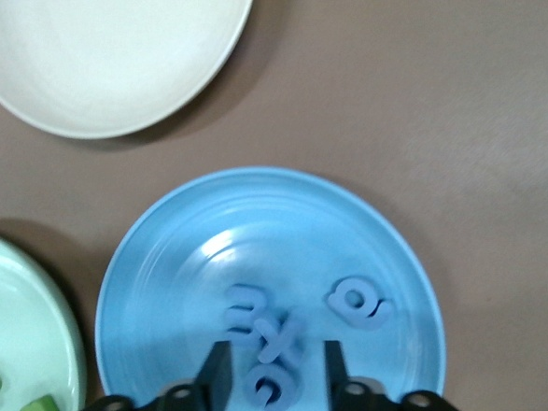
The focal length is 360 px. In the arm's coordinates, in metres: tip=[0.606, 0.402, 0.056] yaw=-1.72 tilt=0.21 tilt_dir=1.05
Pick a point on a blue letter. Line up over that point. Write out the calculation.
Blue letter: at (278, 338)
Where the gripper would land: (296, 327)
Error right in the image ≈ -0.010 m
Error up in the image ≈ -0.008 m
Image right, in the arm's axes = (cos(yaw), sin(yaw)) = (cos(-1.72), sin(-1.72)) = (-0.149, -0.989)
Image up, in the arm's axes = (-sin(yaw), cos(yaw)) = (0.989, -0.149)
Move = error right × image right + error up × image up = -0.010 × (-0.149, -0.989) + (-0.008) × (0.989, -0.149) = (-0.006, 0.011) m
New position = tip + move = (0.606, 0.402) + (-0.006, 0.011) = (0.600, 0.413) m
Length of the move = √((-0.006)² + 0.011²) = 0.013 m
Lined up to begin with (within 0.02 m)? 0.013 < 0.02, so yes
